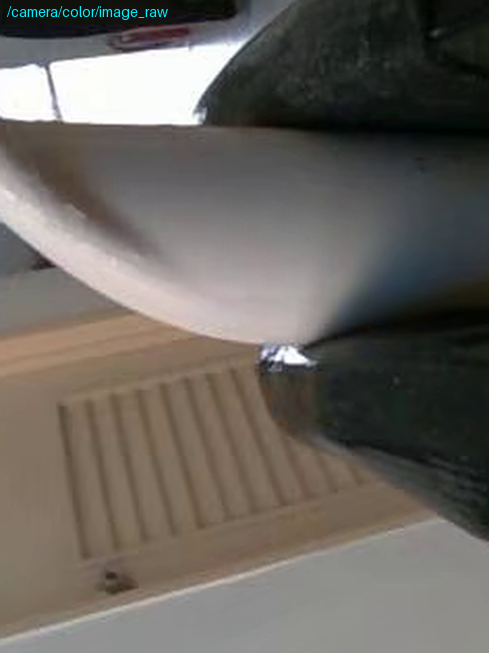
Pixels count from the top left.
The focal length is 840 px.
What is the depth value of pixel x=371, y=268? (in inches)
2.9
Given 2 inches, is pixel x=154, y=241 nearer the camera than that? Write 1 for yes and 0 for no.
0
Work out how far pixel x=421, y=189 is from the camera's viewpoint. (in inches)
3.0
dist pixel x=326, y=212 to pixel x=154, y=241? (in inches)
0.6
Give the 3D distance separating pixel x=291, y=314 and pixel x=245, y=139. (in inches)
0.6
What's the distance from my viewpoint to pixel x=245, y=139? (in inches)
2.9
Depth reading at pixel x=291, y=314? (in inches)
2.9
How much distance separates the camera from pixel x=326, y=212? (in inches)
2.8
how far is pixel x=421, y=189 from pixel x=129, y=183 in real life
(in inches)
1.1
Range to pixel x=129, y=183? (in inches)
2.6
